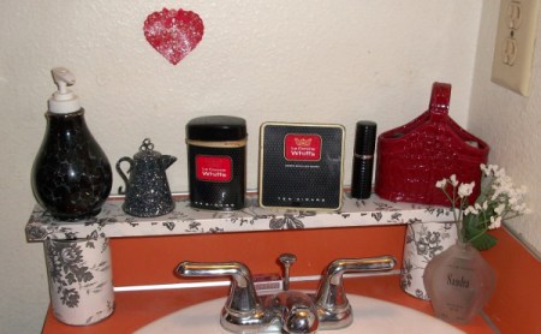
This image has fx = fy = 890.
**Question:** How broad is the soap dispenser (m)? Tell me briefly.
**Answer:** The estimated width of the soap dispenser is 0.084 m.

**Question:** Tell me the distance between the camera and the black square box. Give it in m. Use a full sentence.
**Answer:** The z-distance from the camera to the black square box is 1.112 m.

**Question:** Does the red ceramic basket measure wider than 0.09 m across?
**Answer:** yes

